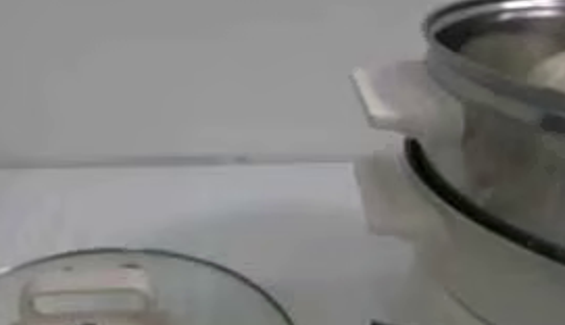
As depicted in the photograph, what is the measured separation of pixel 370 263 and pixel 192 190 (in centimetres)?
20.5

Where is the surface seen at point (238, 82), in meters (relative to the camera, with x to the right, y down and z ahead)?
(-0.049, -0.085, 0.732)

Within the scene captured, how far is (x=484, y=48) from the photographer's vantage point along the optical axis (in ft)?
1.554

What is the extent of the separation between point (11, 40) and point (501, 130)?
1.783ft

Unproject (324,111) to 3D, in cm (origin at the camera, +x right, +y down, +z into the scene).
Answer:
(4.2, -5.5, 75.5)

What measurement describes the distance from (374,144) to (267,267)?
26.0 cm

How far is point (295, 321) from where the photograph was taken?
1.645 ft

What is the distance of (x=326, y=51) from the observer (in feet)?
2.394

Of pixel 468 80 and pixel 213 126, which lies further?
pixel 213 126

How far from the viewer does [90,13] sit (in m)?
0.688

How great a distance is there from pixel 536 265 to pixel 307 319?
22.5cm

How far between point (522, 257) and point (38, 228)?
44.2cm

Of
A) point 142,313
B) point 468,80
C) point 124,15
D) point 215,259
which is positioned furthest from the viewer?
point 124,15

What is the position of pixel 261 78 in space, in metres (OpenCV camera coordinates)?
(-0.025, -0.089, 0.733)

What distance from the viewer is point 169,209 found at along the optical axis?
0.655 m

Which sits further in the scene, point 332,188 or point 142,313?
point 332,188

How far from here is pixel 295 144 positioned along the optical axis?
0.766 m

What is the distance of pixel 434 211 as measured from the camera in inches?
14.33

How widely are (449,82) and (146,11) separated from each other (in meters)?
0.427

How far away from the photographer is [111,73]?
714 millimetres

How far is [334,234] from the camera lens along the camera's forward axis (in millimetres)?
622

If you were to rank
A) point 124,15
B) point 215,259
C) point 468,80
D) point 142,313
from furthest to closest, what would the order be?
point 124,15
point 215,259
point 142,313
point 468,80

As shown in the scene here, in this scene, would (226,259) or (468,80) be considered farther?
(226,259)
